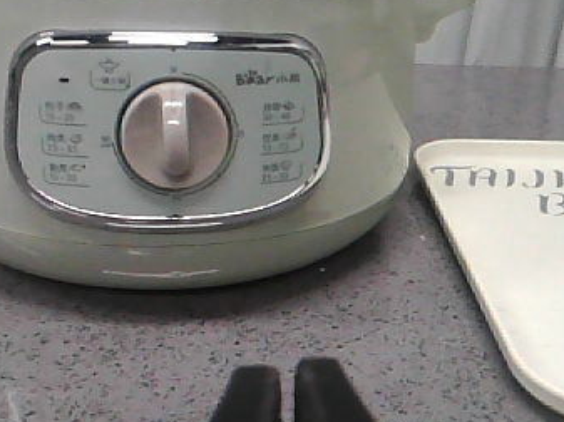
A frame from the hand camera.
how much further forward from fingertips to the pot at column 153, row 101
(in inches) Around 7.2 in forward.
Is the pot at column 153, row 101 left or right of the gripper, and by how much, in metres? My estimate is 0.042 m left.
